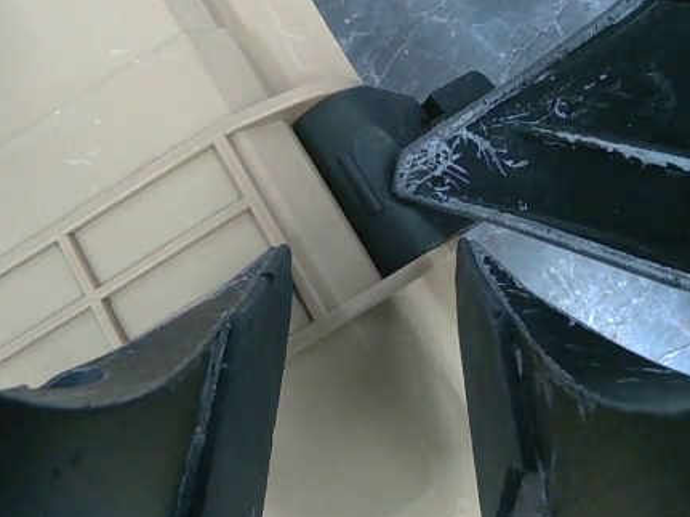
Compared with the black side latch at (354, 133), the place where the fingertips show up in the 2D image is lower.
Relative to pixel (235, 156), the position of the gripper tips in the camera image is lower.
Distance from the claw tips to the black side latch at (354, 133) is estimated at 3.9 cm.
